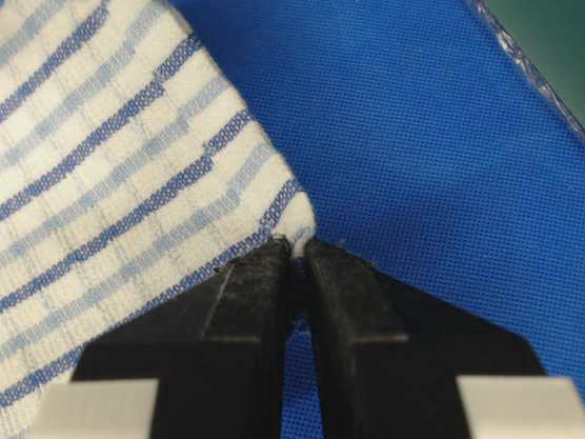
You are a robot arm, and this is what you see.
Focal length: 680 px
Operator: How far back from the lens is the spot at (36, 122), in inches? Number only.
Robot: 7.6
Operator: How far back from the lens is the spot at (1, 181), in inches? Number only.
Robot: 7.6
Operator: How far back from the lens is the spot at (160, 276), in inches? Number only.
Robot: 7.2
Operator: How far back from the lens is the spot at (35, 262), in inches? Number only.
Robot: 7.4
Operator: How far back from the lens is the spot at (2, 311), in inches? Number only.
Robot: 7.4
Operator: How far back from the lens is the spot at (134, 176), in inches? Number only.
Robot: 7.4
